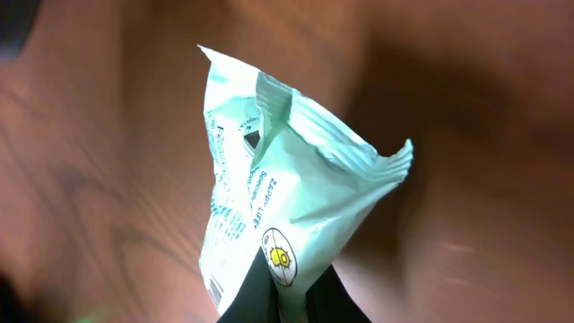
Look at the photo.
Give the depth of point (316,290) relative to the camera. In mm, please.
65mm
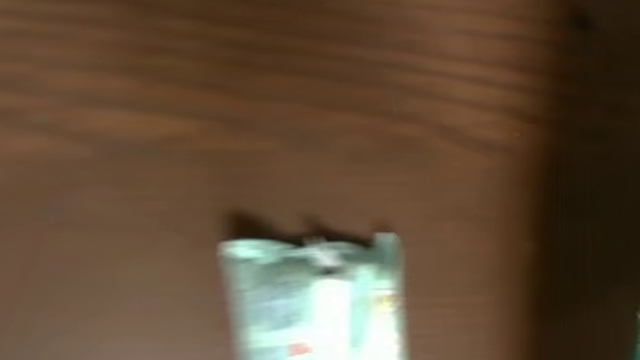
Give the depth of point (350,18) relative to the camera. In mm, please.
295mm
